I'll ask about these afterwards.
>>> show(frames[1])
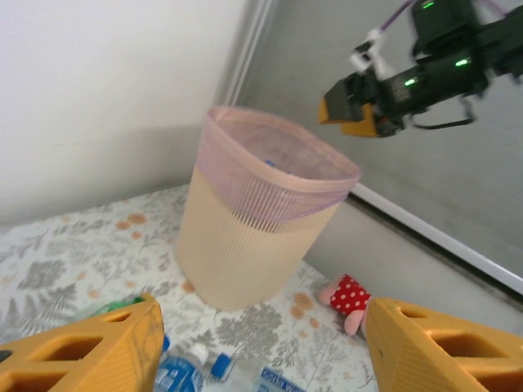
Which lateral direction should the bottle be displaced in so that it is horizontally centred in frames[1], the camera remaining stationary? right
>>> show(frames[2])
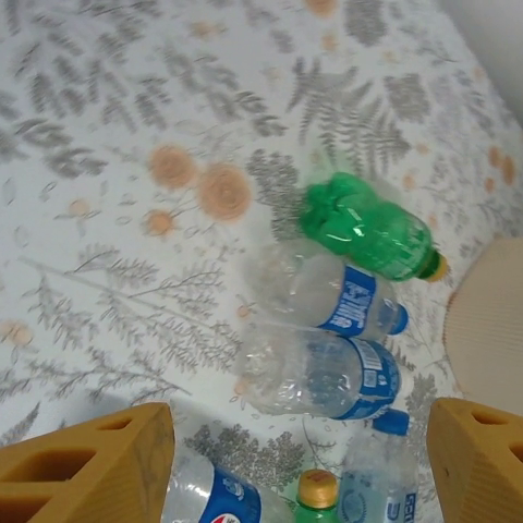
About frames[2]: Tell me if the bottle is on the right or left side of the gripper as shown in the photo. right
